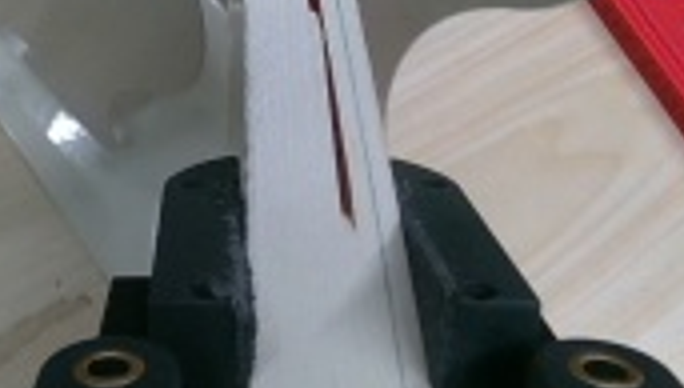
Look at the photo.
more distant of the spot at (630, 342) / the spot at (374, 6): spot at (630, 342)
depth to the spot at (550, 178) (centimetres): 29.9
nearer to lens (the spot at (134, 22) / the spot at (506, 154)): spot at (134, 22)
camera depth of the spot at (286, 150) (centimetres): 9.7
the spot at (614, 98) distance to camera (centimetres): 31.7
